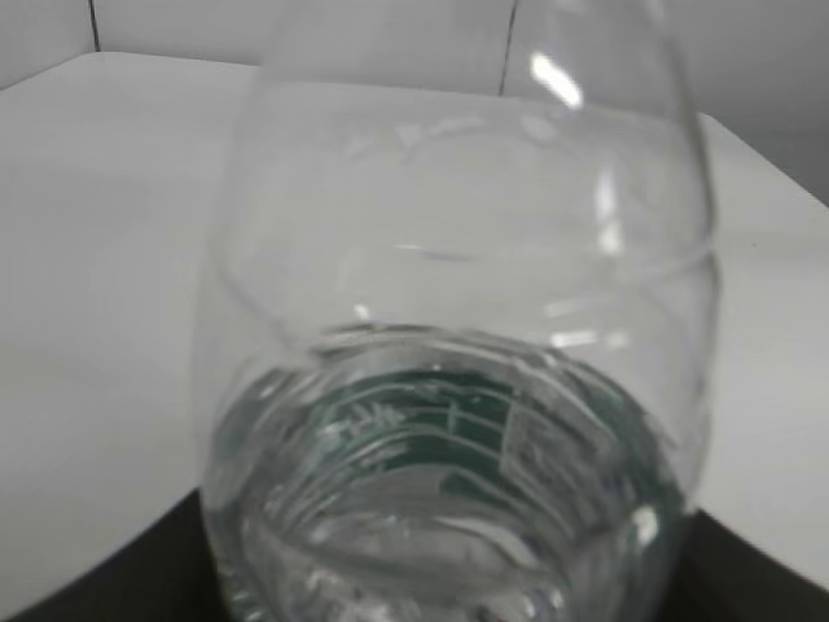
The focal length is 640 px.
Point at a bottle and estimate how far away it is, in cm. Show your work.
Pixel: (454, 324)
Endpoints: (205, 311), (715, 311)
Apparent span = 715 - 205 = 510 px
True span ~ 24.2 cm
Distance = focal length * true span / apparent span = 640 * 24.2 / 510 = 30.4 cm
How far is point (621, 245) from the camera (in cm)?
37.3
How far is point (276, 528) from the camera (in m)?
0.111
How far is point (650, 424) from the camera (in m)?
0.237
